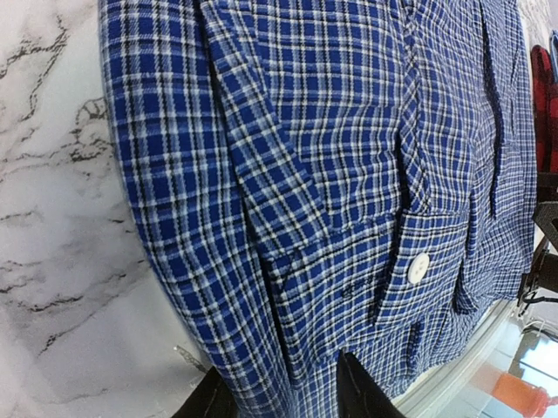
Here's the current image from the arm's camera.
- In the actual world, the point at (203, 247) is how far from the point at (483, 158)?
- approx. 15 cm
- the depth at the point at (482, 292)?
- approx. 20 cm
- The point at (514, 141) is how far from the camera?
- approx. 17 cm
